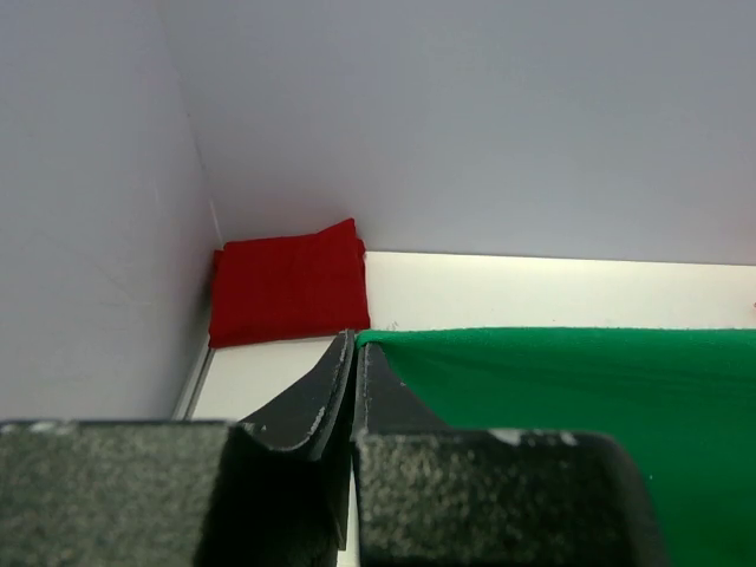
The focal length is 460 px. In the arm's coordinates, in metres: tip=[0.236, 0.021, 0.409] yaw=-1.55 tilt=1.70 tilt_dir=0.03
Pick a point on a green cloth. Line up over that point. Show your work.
Green cloth: pixel (670, 392)
Where the gripper would land: below the image
Gap right in the image ~ 0.096 m
Gap up in the image ~ -0.016 m (as if seen from straight overhead; perspective puts the point's pixel above the landing spot)
Image right, in the arm's axes = (cos(yaw), sin(yaw)) = (cos(-1.55), sin(-1.55)) = (0.021, -1.000)
Image up, in the arm's axes = (-sin(yaw), cos(yaw)) = (1.000, 0.021)
Move = gap right * image right + gap up * image up = 0.096 * (0.021, -1.000) + (-0.016) * (1.000, 0.021) = (-0.014, -0.096) m
Goal = tip + move = (0.236, 0.021) + (-0.014, -0.096) = (0.222, -0.075) m
Length of the move = sqrt((-0.014)**2 + (-0.096)**2) = 0.097 m
Lined up before the move (within 0.02 m)? 0.097 >= 0.02, so no
